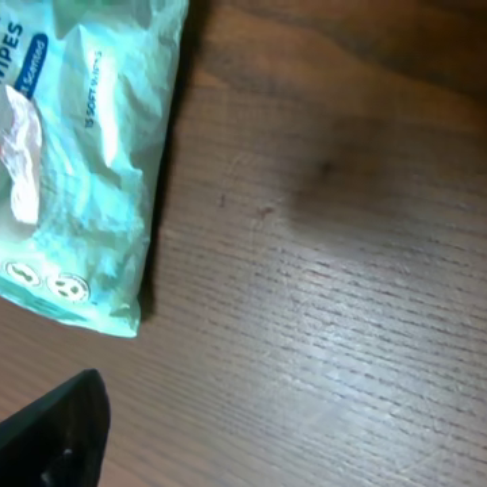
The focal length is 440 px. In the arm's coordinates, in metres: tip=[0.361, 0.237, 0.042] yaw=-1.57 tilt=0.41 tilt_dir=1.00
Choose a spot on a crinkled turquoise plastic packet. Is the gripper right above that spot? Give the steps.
Crinkled turquoise plastic packet: at (48, 241)
Going straight down, the gripper lands at: (353, 317)
Gap right in the image ~ -0.088 m
Gap up in the image ~ 0.025 m
Image right, in the arm's axes = (cos(yaw), sin(yaw)) = (cos(-1.57), sin(-1.57)) = (0.001, -1.000)
Image up, in the arm's axes = (-sin(yaw), cos(yaw)) = (1.000, 0.001)
Move = gap right * image right + gap up * image up = -0.088 * (0.001, -1.000) + 0.025 * (1.000, 0.001) = (0.025, 0.088) m
New position = tip + move = (0.361, 0.237) + (0.025, 0.088) = (0.386, 0.325) m
Length of the move = sqrt(0.025**2 + 0.088**2) = 0.091 m
Lined up (within 0.02 m)? 0.091 >= 0.02, so no
